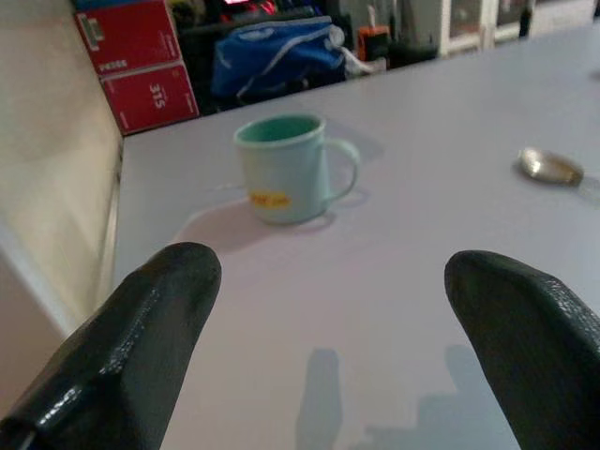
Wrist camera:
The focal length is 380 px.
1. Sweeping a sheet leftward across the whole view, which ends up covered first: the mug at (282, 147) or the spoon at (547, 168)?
The spoon
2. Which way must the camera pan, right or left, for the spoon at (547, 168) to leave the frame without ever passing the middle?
Left
